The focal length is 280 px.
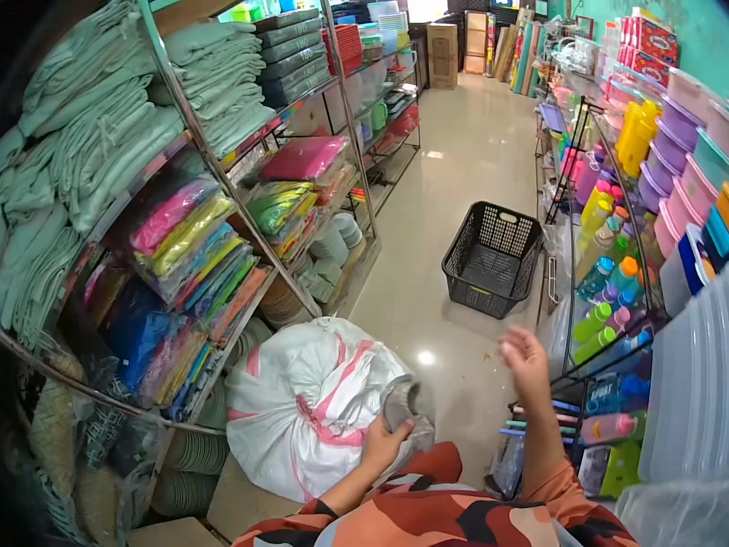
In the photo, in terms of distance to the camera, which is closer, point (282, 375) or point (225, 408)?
point (282, 375)

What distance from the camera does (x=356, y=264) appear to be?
1588mm

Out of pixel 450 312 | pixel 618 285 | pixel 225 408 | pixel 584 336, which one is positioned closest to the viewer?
pixel 618 285

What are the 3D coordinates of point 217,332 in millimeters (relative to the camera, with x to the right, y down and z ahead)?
(-428, 164, 717)

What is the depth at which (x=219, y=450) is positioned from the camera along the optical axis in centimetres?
94.9

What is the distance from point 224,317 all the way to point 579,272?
117.3 centimetres

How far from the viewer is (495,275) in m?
1.509

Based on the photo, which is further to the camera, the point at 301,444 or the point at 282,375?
the point at 282,375

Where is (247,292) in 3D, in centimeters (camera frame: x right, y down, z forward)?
(-36.1, 5.6, 80.8)

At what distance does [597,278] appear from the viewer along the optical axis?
0.632 metres

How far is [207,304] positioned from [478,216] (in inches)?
56.56

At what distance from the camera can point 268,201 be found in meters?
0.861

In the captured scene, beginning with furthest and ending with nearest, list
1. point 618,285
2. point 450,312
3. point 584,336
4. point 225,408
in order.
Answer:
point 450,312, point 225,408, point 584,336, point 618,285

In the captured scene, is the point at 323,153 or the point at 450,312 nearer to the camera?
the point at 323,153

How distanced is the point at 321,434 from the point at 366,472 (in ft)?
1.137

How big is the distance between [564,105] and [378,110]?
122.7 cm

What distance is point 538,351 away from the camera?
0.334 m

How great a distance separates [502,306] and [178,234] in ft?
4.314

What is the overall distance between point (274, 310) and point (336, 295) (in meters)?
0.372

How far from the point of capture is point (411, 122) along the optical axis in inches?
78.58

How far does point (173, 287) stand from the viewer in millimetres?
533

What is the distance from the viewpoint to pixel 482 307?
4.356ft

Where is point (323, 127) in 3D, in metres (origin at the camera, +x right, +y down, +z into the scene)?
(-0.228, -0.765, 1.315)
